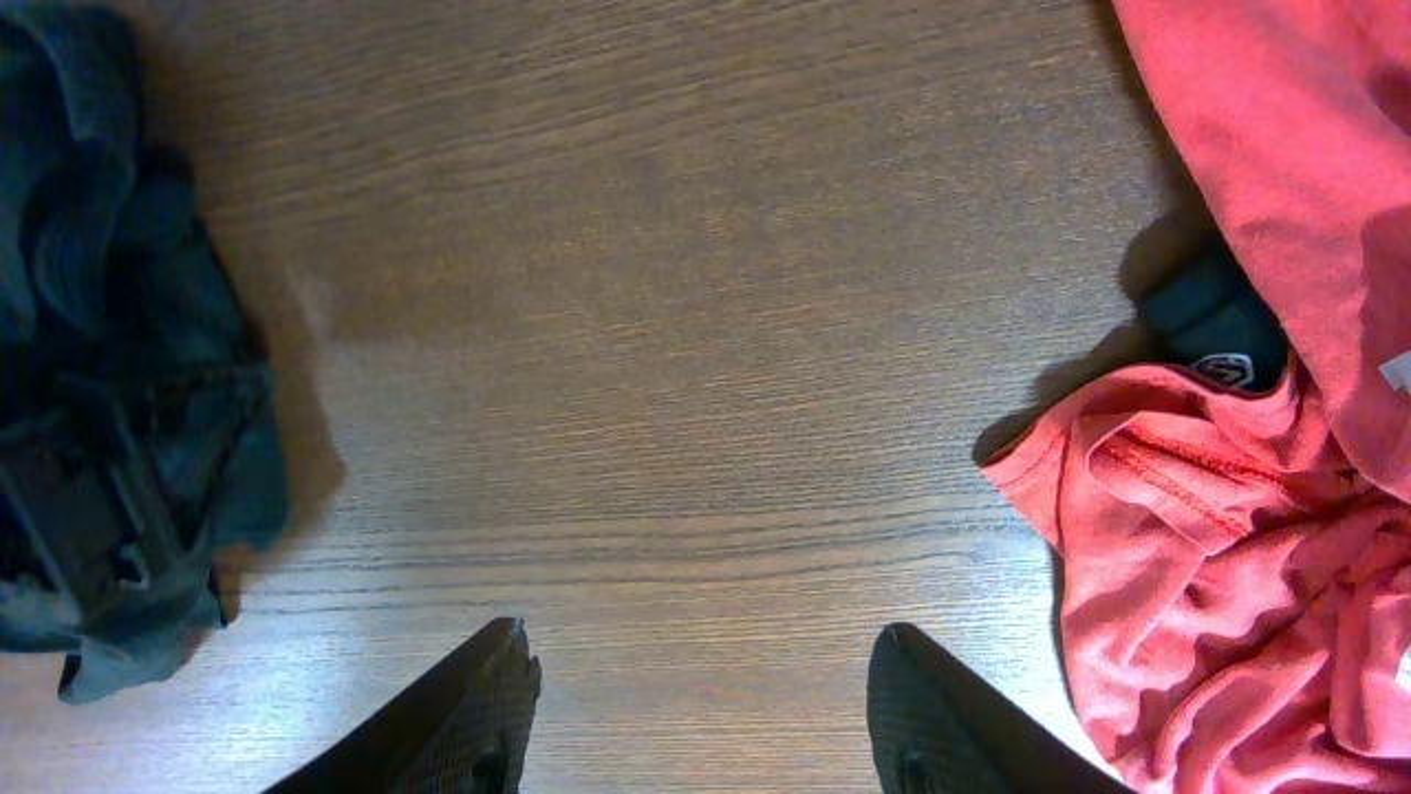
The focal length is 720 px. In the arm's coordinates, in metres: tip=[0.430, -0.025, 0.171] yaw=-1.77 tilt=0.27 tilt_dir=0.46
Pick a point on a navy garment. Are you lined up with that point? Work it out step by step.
Navy garment: pixel (168, 433)
Going straight down, the gripper lands at: (780, 388)
Offset right in the picture ~ -0.198 m
Offset up in the picture ~ -0.010 m
Picture right, in the arm's axes = (cos(yaw), sin(yaw)) = (cos(-1.77), sin(-1.77)) = (-0.198, -0.980)
Picture up, in the arm's axes = (-sin(yaw), cos(yaw)) = (0.980, -0.198)
Move = offset right * picture right + offset up * picture up = -0.198 * (-0.198, -0.980) + (-0.010) * (0.980, -0.198) = (0.029, 0.196) m
Target = tip + move = (0.430, -0.025) + (0.029, 0.196) = (0.459, 0.171) m
Length of the move = sqrt(0.029**2 + 0.196**2) = 0.198 m
Lined up (within 0.02 m)? 0.198 >= 0.02, so no
